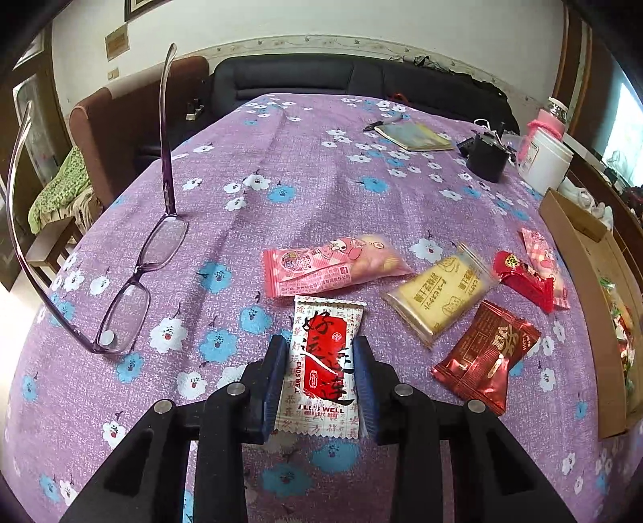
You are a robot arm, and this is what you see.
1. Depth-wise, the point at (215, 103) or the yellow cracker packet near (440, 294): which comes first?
yellow cracker packet near (440, 294)
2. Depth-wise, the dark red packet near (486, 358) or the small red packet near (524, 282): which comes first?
dark red packet
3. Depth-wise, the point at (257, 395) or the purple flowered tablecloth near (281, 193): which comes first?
point at (257, 395)
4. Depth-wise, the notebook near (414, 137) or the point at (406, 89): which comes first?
notebook near (414, 137)
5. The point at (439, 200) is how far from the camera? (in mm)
213
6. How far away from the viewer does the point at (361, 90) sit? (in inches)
39.0
